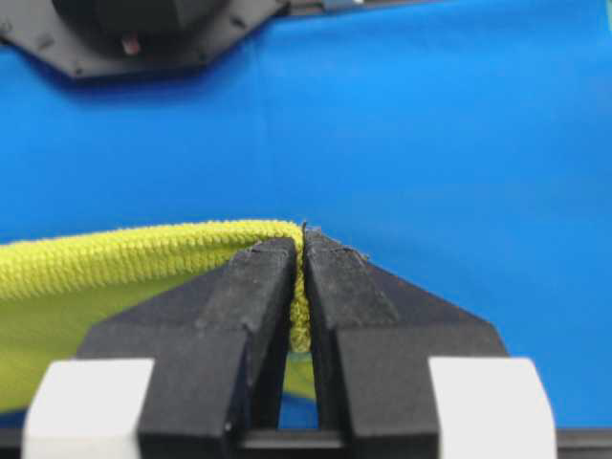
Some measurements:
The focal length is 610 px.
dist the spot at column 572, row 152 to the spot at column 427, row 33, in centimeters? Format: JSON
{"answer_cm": 12}
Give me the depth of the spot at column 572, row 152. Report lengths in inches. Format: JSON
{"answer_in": 13}
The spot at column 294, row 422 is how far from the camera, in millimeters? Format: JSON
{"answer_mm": 249}
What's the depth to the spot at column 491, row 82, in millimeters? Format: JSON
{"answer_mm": 369}
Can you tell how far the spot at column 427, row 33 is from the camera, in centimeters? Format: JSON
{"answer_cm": 40}
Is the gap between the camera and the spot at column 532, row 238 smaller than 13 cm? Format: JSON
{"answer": false}
